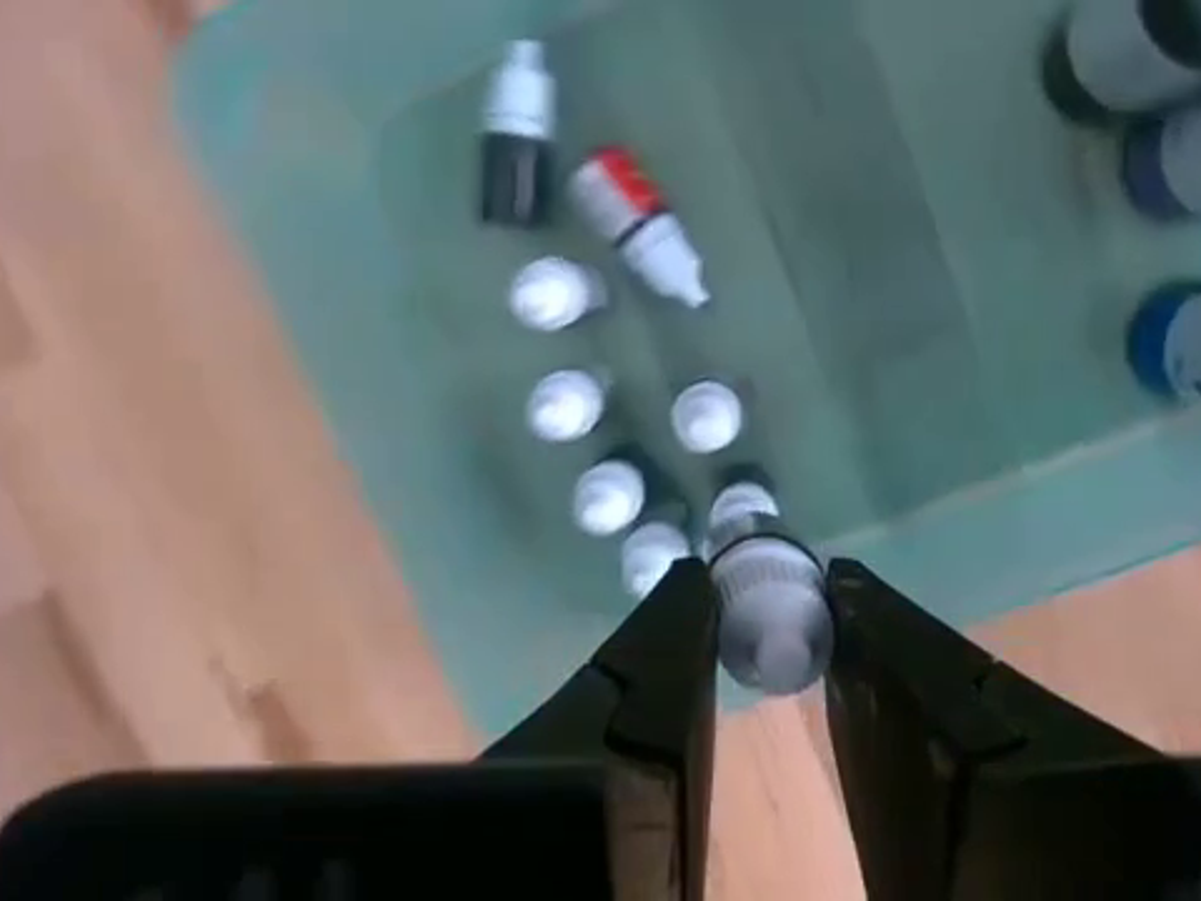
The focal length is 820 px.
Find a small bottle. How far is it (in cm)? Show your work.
Position in the image: (619, 201)
Opposite edges: (587, 160), (700, 304)
Size in pixels = sqrt((700 - 587)^2 + (304 - 160)^2) = 183 px
Actual size: about 4.8 cm
Depth = focal length * actual size / size in pixels = 820 * 4.8 / 183 = 21.5 cm
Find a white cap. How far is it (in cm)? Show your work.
Position in the image: (709, 411)
Opposite edges: (682, 441), (732, 392)
Size in pixels = sqrt((732 - 682)^2 + (441 - 392)^2) = 70 px
Actual size: about 1.8 cm
Depth = focal length * actual size / size in pixels = 820 * 1.8 / 70 = 21.1 cm
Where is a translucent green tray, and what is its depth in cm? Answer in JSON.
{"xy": [937, 261], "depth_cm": 23.1}
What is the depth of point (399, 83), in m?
0.232
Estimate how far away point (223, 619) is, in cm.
27.2
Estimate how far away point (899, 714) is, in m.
0.072
